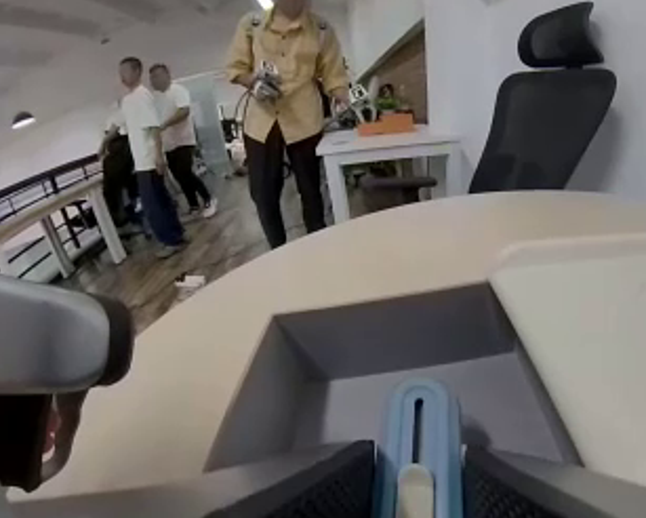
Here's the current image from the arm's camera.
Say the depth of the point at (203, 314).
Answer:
about 30.2cm
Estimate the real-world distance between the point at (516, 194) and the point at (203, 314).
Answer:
about 50.8cm
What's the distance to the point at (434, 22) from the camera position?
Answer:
about 146.3cm
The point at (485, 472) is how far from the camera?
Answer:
about 7.3cm
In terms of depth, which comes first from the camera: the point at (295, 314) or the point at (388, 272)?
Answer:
the point at (295, 314)
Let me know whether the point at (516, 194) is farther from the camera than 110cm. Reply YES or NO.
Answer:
NO
